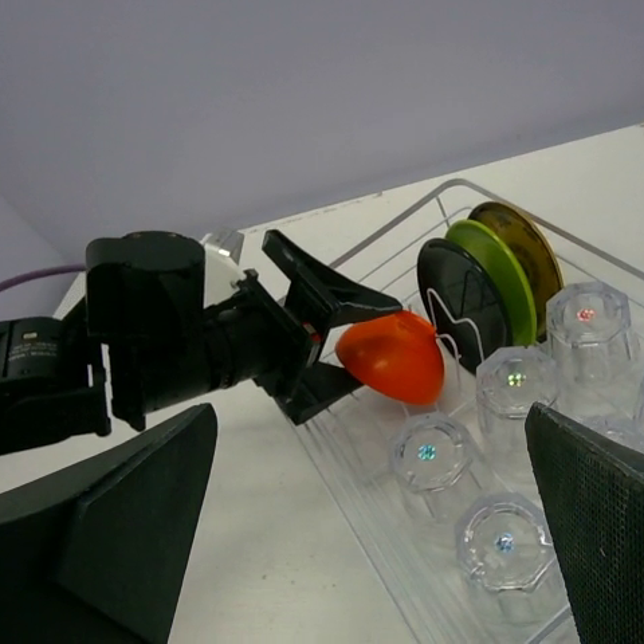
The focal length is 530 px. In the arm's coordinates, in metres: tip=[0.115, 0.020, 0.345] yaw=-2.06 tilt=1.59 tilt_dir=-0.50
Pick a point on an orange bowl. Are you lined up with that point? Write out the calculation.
Orange bowl: pixel (392, 352)
Where the gripper would land, going straight down: (519, 605)
Gap right in the image: about -0.071 m
Gap up in the image: about 0.207 m
Image right, in the arm's axes = (cos(yaw), sin(yaw)) = (cos(-2.06), sin(-2.06)) = (-0.470, -0.883)
Image up, in the arm's axes = (-sin(yaw), cos(yaw)) = (0.883, -0.470)
Move = gap right * image right + gap up * image up = -0.071 * (-0.470, -0.883) + 0.207 * (0.883, -0.470) = (0.216, -0.035) m
Goal = tip + move = (0.115, 0.020) + (0.216, -0.035) = (0.331, -0.015) m
Length of the move = sqrt(0.216^2 + (-0.035)^2) = 0.219 m
Lined up (within 0.02 m)? 0.219 >= 0.02, so no
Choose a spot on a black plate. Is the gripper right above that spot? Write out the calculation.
Black plate: pixel (448, 271)
Where the gripper would land, going straight down: (519, 605)
Gap right in the image: about -0.013 m
Gap up in the image: about 0.290 m
Image right, in the arm's axes = (cos(yaw), sin(yaw)) = (cos(-2.06), sin(-2.06)) = (-0.470, -0.883)
Image up, in the arm's axes = (-sin(yaw), cos(yaw)) = (0.883, -0.470)
Move = gap right * image right + gap up * image up = -0.013 * (-0.470, -0.883) + 0.290 * (0.883, -0.470) = (0.262, -0.125) m
Goal = tip + move = (0.115, 0.020) + (0.262, -0.125) = (0.377, -0.105) m
Length of the move = sqrt(0.262^2 + (-0.125)^2) = 0.290 m
Lined up (within 0.02 m)? 0.290 >= 0.02, so no
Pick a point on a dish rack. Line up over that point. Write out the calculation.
Dish rack: pixel (348, 439)
Where the gripper would land, going straight down: (519, 605)
Gap right in the image: about -0.162 m
Gap up in the image: about 0.197 m
Image right, in the arm's axes = (cos(yaw), sin(yaw)) = (cos(-2.06), sin(-2.06)) = (-0.470, -0.883)
Image up, in the arm's axes = (-sin(yaw), cos(yaw)) = (0.883, -0.470)
Move = gap right * image right + gap up * image up = -0.162 * (-0.470, -0.883) + 0.197 * (0.883, -0.470) = (0.250, 0.050) m
Goal = tip + move = (0.115, 0.020) + (0.250, 0.050) = (0.365, 0.070) m
Length of the move = sqrt(0.250^2 + 0.050^2) = 0.255 m
Already lined up (within 0.02 m)? 0.255 >= 0.02, so no
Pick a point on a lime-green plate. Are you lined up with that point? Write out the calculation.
Lime-green plate: pixel (466, 234)
Where the gripper would land, going straight down: (519, 605)
Gap right in the image: about 0.012 m (measured in the arm's xy plane; from this camera angle, the point appears left of the landing spot)
Gap up in the image: about 0.313 m
Image right, in the arm's axes = (cos(yaw), sin(yaw)) = (cos(-2.06), sin(-2.06)) = (-0.470, -0.883)
Image up, in the arm's axes = (-sin(yaw), cos(yaw)) = (0.883, -0.470)
Move = gap right * image right + gap up * image up = 0.012 * (-0.470, -0.883) + 0.313 * (0.883, -0.470) = (0.271, -0.158) m
Goal = tip + move = (0.115, 0.020) + (0.271, -0.158) = (0.386, -0.138) m
Length of the move = sqrt(0.271^2 + (-0.158)^2) = 0.314 m
Lined up (within 0.02 m)? 0.314 >= 0.02, so no
